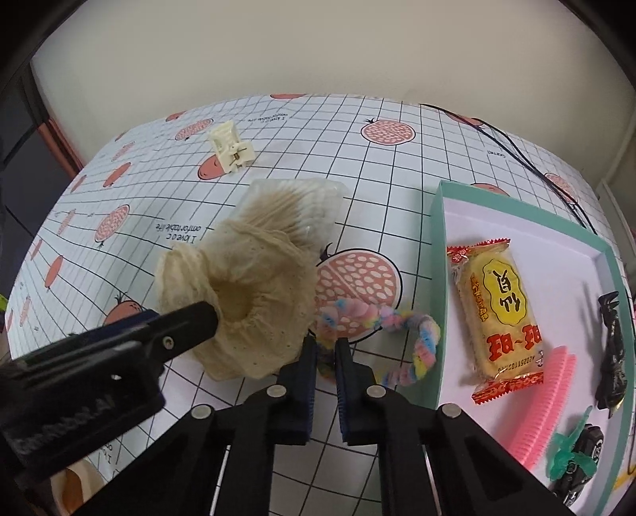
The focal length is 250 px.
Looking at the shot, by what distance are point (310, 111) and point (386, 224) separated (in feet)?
0.78

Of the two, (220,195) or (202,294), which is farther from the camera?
(220,195)

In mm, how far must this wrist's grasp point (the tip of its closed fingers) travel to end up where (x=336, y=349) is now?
21

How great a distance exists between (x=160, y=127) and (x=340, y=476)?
652mm

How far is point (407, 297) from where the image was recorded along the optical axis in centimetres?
15.1

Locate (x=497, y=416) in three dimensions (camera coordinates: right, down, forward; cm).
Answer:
(10.8, 8.5, 10.4)

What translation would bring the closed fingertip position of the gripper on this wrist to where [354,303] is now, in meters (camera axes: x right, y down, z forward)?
(0.018, -0.022, 0.017)

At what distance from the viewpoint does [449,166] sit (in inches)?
8.32

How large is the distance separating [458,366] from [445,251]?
0.228 ft

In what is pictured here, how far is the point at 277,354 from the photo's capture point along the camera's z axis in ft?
0.41

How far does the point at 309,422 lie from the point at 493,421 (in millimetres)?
121

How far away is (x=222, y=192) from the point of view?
22.0 cm

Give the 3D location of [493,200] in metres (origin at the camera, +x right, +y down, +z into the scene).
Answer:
(0.138, -0.064, 0.154)

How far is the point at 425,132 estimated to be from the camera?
24.6 centimetres

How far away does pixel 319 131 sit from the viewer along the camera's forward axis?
25.8 centimetres

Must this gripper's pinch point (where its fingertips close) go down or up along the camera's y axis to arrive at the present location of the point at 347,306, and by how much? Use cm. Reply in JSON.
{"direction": "up", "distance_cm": 2.0}

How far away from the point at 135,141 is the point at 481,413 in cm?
73.4

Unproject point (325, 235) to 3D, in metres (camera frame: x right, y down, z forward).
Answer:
(0.002, -0.030, 0.166)

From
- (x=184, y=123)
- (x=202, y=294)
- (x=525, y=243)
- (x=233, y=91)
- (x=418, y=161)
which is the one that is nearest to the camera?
(x=202, y=294)

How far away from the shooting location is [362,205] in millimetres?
192

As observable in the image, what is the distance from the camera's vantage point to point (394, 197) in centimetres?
19.4

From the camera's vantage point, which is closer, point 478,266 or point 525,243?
point 478,266

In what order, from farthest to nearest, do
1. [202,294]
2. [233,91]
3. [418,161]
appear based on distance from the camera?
[233,91] → [418,161] → [202,294]

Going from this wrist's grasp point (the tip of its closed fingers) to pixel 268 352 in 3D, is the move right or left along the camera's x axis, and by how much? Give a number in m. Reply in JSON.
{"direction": "left", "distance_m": 0.030}

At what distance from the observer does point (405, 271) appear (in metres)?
0.16

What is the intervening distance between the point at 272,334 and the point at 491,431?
0.15 meters
